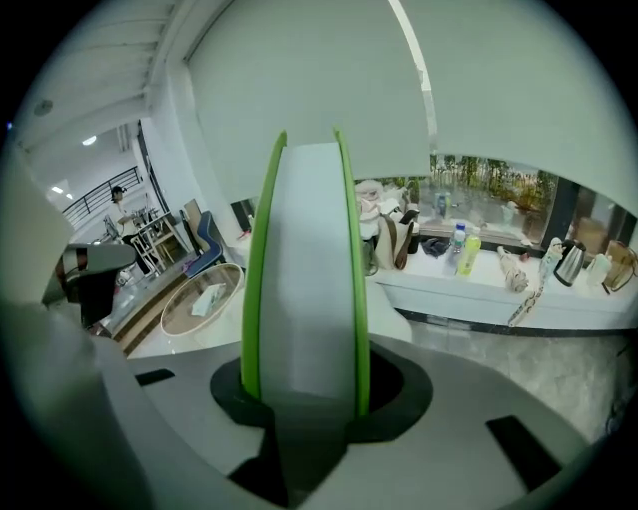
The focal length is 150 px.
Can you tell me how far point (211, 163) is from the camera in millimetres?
1194

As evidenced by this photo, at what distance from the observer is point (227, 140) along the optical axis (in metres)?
0.941

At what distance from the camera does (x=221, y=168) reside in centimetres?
116.0

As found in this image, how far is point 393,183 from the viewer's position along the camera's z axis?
1017 millimetres

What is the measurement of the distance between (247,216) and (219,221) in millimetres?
328

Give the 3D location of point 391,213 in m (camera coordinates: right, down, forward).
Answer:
(0.321, -0.184, 0.619)

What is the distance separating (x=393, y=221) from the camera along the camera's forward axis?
0.564 metres

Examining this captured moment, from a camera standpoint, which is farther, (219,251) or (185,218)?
(185,218)

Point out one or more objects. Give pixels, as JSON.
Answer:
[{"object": "white bench", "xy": [499, 294]}]

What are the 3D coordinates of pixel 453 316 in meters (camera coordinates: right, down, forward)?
(0.732, 0.336, 0.626)

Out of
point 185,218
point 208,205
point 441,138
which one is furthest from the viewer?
point 185,218

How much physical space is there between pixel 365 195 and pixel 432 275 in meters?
0.736

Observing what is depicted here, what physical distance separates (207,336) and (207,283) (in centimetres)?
56.9

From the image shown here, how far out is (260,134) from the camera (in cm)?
79.2

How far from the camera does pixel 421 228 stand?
2.744 feet

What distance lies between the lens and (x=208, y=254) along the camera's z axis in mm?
1368

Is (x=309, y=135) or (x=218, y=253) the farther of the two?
(x=218, y=253)

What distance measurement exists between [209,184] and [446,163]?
1.985 meters
